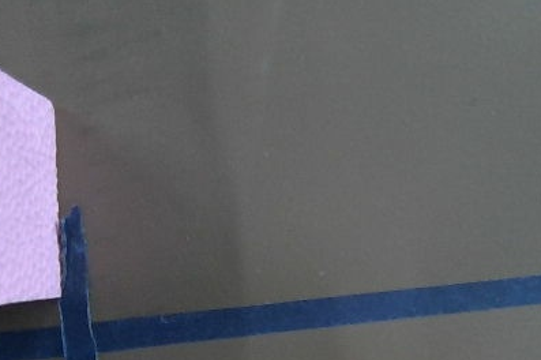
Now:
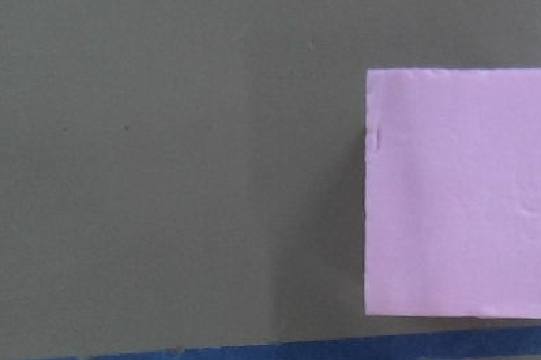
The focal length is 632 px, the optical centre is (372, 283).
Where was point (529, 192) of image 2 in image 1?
out of view
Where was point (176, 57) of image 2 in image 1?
out of view
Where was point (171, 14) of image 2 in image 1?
out of view
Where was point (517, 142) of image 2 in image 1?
out of view
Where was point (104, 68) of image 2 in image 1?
out of view
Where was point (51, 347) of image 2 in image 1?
out of view
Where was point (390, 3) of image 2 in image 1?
out of view
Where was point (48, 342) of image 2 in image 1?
out of view
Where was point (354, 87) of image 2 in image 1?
out of view
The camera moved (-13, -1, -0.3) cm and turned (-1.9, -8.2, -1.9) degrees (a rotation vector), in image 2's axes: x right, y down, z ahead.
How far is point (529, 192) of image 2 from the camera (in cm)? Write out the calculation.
In image 1: out of view, so can't triangulate
Depth ≈ 15.3 cm
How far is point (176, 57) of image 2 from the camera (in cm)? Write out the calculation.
In image 1: out of view, so can't triangulate
Depth ≈ 21.1 cm
